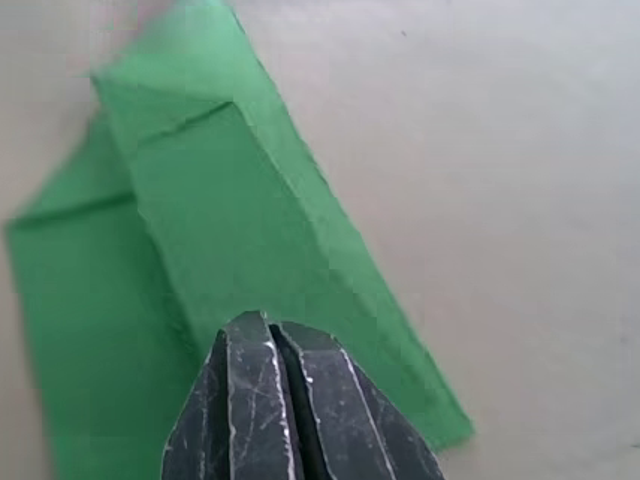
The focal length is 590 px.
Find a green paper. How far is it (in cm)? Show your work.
Pixel: (192, 216)
Opposite edges: (37, 382), (340, 207)
Span in pixels = sqrt((340 - 37)^2 + (382 - 207)^2) = 350 px
Real span ≈ 7.2 cm
Distance = focal length * real span / span in pixels = 590 * 7.2 / 350 = 12.1 cm
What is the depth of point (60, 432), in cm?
10.0
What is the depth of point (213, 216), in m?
0.125
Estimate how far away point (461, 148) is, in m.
0.145
